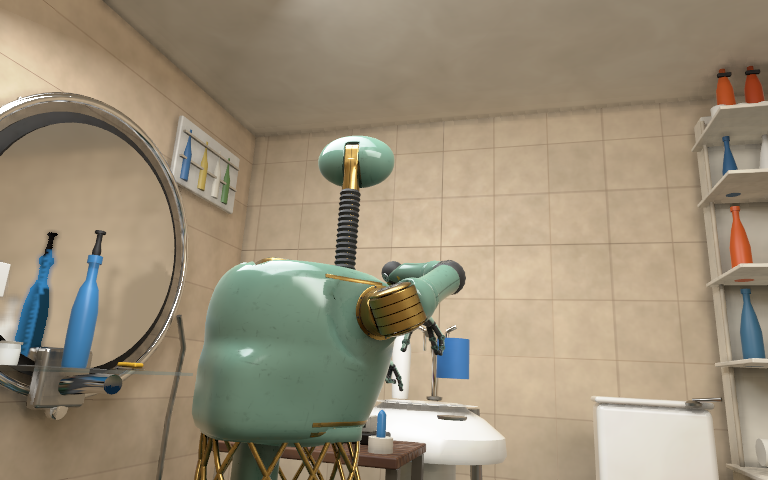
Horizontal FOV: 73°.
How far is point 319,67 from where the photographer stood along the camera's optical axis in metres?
2.713

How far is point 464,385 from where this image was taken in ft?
9.068

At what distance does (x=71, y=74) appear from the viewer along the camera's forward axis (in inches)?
84.03

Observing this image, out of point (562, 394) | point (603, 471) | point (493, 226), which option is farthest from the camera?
point (493, 226)

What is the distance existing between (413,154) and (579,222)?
3.448 ft

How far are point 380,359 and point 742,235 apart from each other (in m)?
2.127

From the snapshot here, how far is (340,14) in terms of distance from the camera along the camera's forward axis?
230.6 cm

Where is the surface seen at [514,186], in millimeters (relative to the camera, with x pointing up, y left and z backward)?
(306, -747, -2975)

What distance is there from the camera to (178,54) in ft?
8.743

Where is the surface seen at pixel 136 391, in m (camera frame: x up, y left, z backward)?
(-0.713, 1.164, -2.444)

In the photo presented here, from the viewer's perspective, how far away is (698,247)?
263.2 cm

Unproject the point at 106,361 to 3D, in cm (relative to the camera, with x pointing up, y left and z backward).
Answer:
(-51.5, 117.5, -220.1)

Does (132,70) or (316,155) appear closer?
(132,70)

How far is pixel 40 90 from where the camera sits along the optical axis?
78.63 inches

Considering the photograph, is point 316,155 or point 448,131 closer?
point 448,131

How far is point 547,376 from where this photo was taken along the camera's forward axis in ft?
8.744

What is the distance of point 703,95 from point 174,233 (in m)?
2.886

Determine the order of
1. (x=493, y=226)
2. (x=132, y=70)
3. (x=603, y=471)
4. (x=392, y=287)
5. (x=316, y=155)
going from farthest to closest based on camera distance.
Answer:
1. (x=316, y=155)
2. (x=493, y=226)
3. (x=132, y=70)
4. (x=603, y=471)
5. (x=392, y=287)

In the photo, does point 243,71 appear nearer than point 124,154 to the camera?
No

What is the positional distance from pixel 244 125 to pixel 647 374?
2749 millimetres

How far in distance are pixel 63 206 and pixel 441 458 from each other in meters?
1.699

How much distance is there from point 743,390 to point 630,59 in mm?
1600

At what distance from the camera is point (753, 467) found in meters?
2.197
